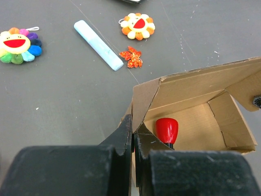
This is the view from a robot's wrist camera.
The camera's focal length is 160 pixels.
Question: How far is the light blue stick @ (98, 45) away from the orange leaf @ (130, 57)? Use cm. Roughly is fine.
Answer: 6cm

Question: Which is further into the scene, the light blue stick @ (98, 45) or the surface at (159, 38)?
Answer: the surface at (159, 38)

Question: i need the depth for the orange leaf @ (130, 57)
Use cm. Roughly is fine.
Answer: 30cm

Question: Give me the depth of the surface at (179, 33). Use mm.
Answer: 353mm

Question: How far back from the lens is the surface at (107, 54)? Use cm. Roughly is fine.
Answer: 28cm

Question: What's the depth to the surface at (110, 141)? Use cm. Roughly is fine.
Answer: 9cm

